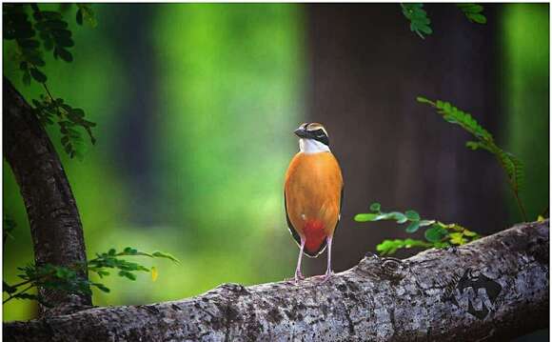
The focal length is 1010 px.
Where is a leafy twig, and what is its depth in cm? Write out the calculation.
Pixel: (483, 144)
Endpoints: (421, 96), (526, 220)
Size in pixels = sqrt((526 - 421)^2 + (220 - 96)^2) = 162 px
Physical size ≈ 17.0 cm
Depth = focal length * physical size / size in pixels = 1010 * 17.0 / 162 = 106.0 cm
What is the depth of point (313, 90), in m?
1.20
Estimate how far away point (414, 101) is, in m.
1.18
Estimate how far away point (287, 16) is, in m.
1.39
